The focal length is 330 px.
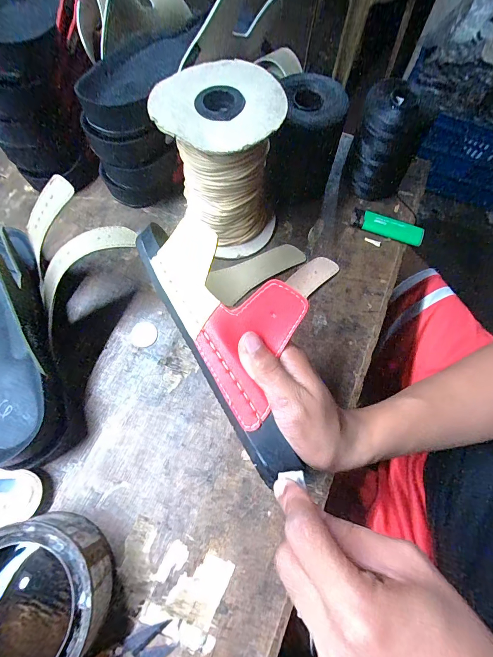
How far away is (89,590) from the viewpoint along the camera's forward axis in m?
0.226

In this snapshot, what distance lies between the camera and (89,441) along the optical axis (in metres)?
0.295

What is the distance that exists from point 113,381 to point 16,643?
18.9 cm

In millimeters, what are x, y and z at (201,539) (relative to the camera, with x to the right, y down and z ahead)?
(-36, 171, 269)

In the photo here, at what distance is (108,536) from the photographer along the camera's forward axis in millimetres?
271

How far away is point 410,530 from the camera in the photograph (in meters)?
0.377

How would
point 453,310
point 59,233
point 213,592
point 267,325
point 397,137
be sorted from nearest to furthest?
point 267,325
point 213,592
point 397,137
point 59,233
point 453,310

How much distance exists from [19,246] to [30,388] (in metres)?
0.162

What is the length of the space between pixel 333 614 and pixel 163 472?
17.2 cm

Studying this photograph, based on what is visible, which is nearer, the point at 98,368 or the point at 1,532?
the point at 1,532

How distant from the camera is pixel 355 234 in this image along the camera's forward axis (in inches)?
14.58

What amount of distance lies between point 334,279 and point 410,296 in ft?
0.647

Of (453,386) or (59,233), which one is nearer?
(453,386)

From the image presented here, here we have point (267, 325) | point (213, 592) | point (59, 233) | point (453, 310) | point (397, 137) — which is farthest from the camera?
point (453, 310)

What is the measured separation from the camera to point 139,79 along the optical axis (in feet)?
1.044

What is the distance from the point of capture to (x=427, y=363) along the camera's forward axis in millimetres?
460

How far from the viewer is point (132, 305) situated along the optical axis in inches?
13.38

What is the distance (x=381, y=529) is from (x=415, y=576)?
0.266 m

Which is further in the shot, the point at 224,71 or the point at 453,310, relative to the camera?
the point at 453,310

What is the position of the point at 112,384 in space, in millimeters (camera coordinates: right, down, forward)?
(-126, 53, 312)

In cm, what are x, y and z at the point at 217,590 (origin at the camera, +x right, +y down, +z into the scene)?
(-2.2, 20.2, 25.7)

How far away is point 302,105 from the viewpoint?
0.980 ft

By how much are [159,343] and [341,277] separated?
203mm
